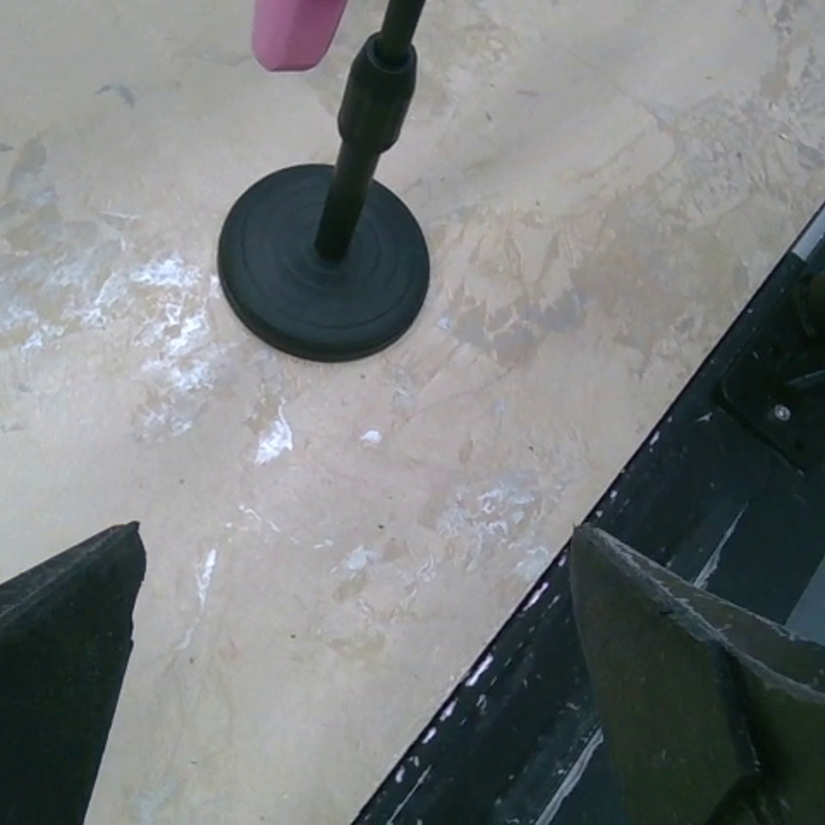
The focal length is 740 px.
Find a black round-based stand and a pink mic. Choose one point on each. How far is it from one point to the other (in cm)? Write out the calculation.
Black round-based stand: pixel (327, 308), depth ≈ 36.6 cm
Pink mic: pixel (296, 42), depth ≈ 19.5 cm
Difference in the image plane ≈ 4.6 cm
Depth difference = 36.6 - 19.5 = 17.1 cm
Total distance = √(difference in the image plane² + depth difference²) = √(4.6² + 17.1²) = 17.7 cm
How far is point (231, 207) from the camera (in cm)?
38.8
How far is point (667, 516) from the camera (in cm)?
38.7
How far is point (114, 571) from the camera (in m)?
0.128
